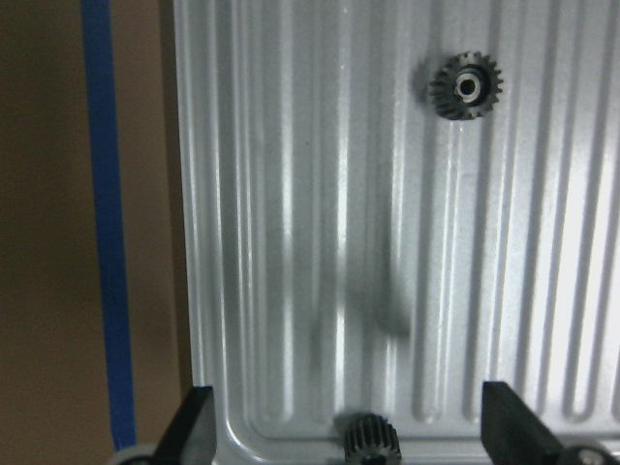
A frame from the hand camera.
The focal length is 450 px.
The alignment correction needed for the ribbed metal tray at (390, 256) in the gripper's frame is 1.8 cm right and 4.8 cm up.
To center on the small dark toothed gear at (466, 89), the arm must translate right.
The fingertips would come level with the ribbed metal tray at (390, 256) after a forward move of 1.4 cm.
